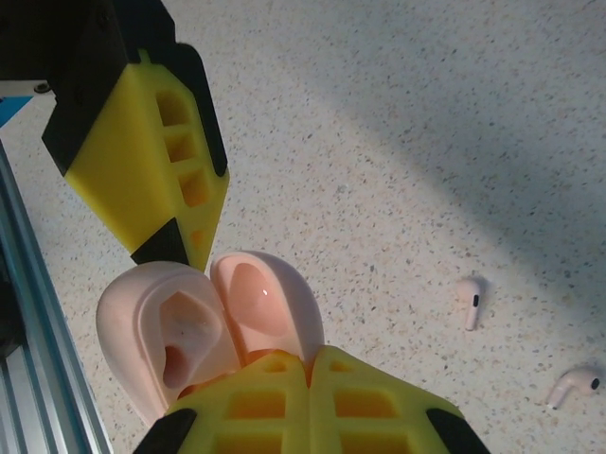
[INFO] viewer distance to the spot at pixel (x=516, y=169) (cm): 26.4
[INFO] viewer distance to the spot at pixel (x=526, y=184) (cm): 25.8
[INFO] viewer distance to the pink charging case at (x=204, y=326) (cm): 8.4
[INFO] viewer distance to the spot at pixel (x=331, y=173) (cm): 31.5
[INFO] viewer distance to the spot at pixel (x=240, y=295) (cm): 8.3
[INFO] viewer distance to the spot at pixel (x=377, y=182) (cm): 29.8
